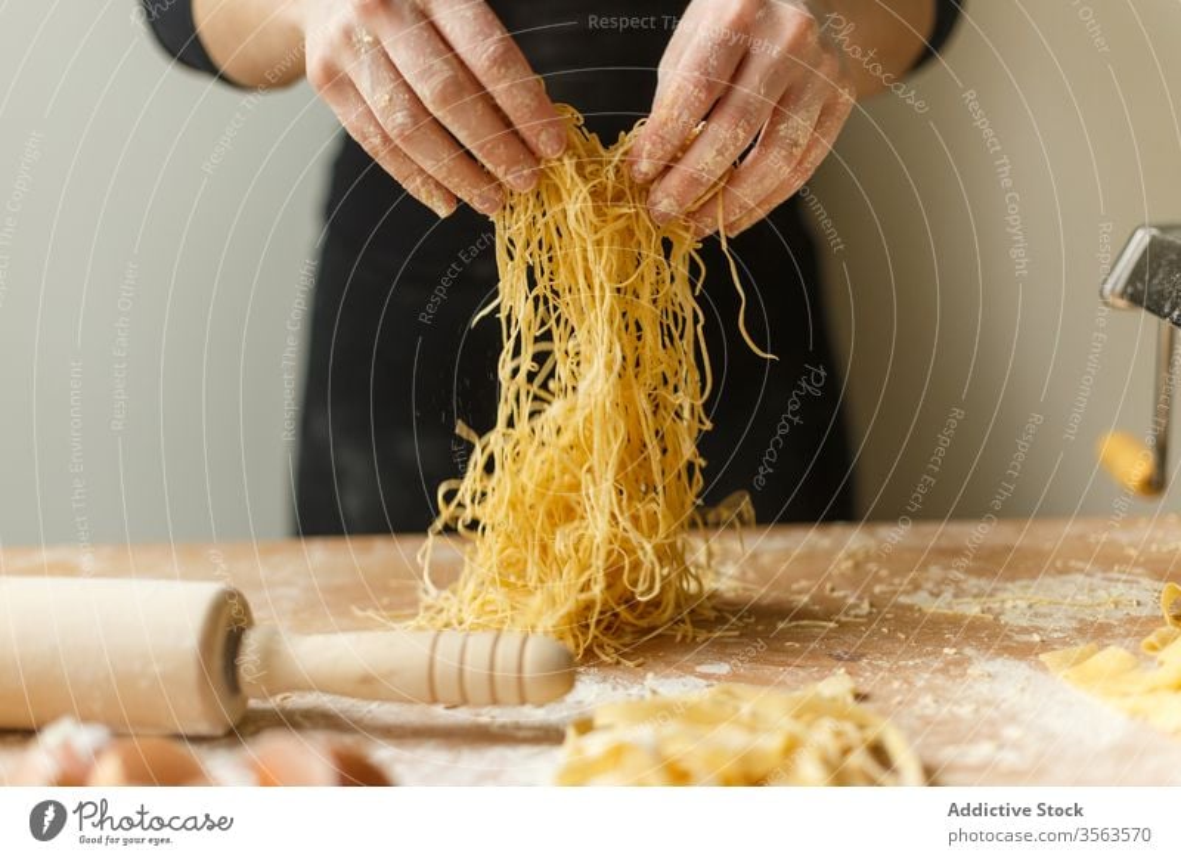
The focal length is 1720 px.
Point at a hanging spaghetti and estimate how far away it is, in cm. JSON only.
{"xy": [588, 422], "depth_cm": 77.7}
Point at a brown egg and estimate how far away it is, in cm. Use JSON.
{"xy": [310, 762], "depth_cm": 66.4}
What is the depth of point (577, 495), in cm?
78.2
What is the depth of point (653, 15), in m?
0.94
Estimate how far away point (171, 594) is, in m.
0.68
